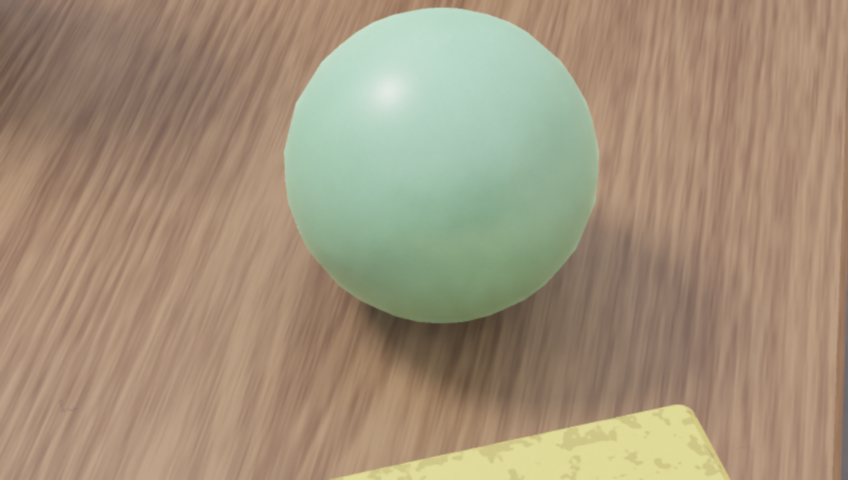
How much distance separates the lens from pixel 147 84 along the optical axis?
47.3 cm

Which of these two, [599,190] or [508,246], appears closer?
[508,246]

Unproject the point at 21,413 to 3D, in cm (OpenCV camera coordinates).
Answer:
(-8.4, 3.6, 38.9)

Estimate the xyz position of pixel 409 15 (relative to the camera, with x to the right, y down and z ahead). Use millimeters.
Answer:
(-3, -46, 387)

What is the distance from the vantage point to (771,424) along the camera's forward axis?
0.389 m

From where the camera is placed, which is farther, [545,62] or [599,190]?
[599,190]

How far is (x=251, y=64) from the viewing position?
1.573 ft

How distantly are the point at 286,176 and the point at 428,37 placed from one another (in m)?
0.043

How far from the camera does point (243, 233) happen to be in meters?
0.431

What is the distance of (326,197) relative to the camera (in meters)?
0.376

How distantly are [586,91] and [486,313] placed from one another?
101mm

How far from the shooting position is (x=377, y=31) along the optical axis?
1.258 ft

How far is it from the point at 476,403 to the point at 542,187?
0.051 m

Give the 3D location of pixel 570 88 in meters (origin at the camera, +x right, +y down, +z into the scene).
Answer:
(0.030, -0.031, 0.385)

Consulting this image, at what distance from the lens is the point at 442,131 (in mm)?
365

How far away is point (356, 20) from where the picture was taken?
0.494 m

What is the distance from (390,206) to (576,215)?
1.60 inches

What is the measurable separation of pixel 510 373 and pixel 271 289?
58 mm

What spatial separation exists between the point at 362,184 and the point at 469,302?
0.113 ft

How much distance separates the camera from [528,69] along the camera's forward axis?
14.81 inches
